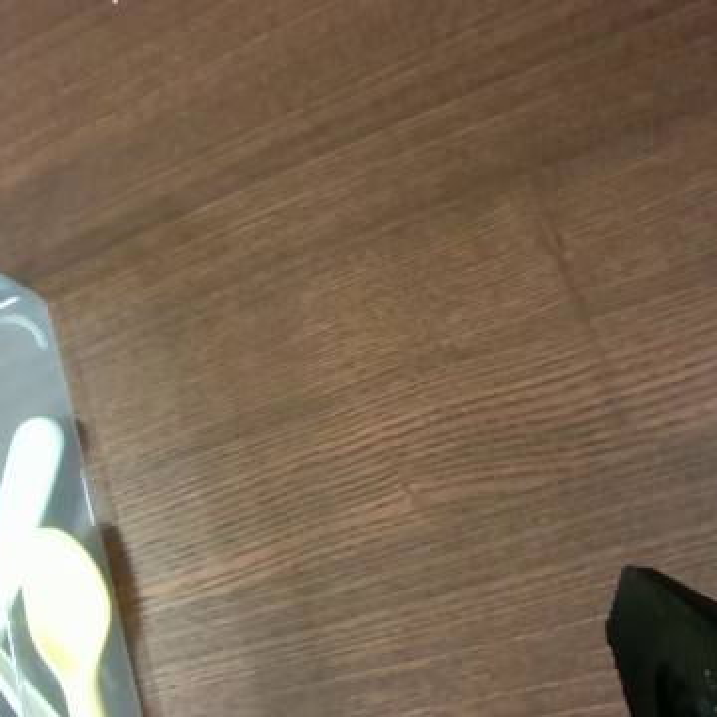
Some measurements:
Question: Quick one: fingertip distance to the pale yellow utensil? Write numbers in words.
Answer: Seventeen centimetres.

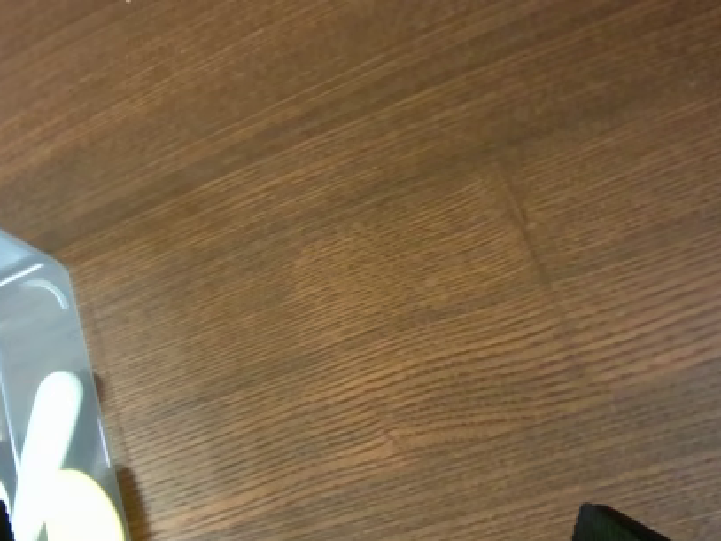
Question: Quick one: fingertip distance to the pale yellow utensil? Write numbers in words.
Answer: Seventeen centimetres.

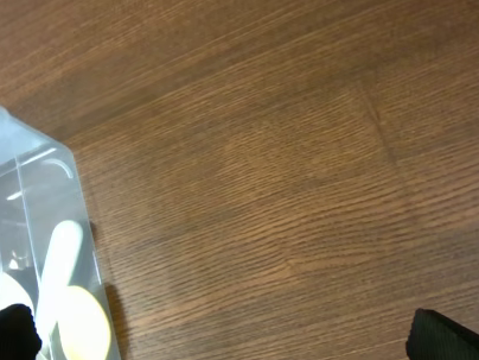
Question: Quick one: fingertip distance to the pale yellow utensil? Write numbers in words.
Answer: Seventeen centimetres.

